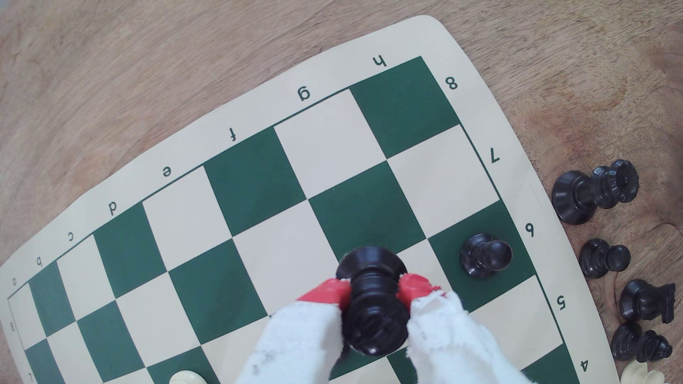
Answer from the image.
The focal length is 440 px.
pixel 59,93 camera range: 0.203 m
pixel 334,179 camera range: 0.187 m
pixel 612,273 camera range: 0.177 m
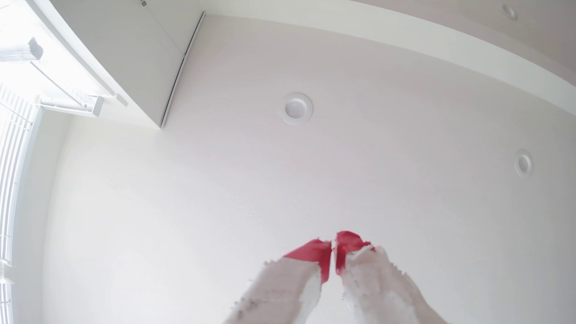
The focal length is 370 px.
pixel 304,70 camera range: 0.880 m
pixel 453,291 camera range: 0.760 m
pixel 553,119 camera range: 0.841 m
